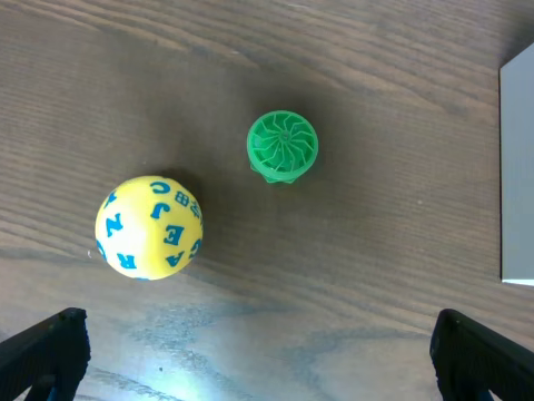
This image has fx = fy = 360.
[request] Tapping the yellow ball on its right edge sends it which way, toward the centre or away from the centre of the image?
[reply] Away from the centre.
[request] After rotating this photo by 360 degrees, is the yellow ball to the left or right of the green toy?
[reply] Left.
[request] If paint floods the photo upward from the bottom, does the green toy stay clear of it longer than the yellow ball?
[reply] Yes.
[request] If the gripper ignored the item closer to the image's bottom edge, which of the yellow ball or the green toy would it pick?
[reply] The green toy.
